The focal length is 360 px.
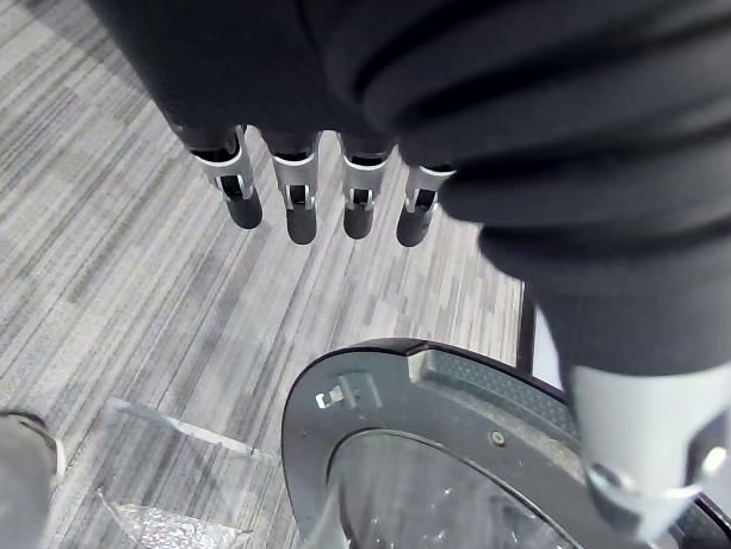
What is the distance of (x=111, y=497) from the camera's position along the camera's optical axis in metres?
0.505

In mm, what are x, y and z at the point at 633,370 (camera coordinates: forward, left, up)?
(64, -49, -17)

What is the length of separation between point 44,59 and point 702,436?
0.924 metres

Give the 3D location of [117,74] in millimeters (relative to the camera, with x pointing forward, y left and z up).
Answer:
(688, 461, 371)

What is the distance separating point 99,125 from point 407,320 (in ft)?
2.394

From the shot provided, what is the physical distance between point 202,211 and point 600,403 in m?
0.736

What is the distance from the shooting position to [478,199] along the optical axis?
0.218 feet

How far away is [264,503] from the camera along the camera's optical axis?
0.608 metres

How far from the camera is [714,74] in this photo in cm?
4.1

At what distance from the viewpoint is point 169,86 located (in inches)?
3.00

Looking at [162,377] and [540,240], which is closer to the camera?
[540,240]

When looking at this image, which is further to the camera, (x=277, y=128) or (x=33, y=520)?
(x=33, y=520)

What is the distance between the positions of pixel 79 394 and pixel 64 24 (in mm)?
654

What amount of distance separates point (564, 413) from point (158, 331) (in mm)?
629

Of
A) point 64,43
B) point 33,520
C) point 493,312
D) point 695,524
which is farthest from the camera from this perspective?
point 493,312

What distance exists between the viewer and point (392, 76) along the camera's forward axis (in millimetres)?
58

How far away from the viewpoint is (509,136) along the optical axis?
55 millimetres

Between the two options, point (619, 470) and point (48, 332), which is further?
point (48, 332)

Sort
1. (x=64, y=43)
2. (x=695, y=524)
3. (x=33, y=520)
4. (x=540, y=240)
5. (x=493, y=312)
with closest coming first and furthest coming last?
(x=540, y=240) < (x=695, y=524) < (x=33, y=520) < (x=64, y=43) < (x=493, y=312)

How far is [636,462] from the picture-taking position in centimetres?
7.8

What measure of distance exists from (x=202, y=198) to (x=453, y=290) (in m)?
0.687

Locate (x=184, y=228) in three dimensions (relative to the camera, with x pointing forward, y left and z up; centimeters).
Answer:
(67.1, 33.3, 8.4)

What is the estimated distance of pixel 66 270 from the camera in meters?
0.557
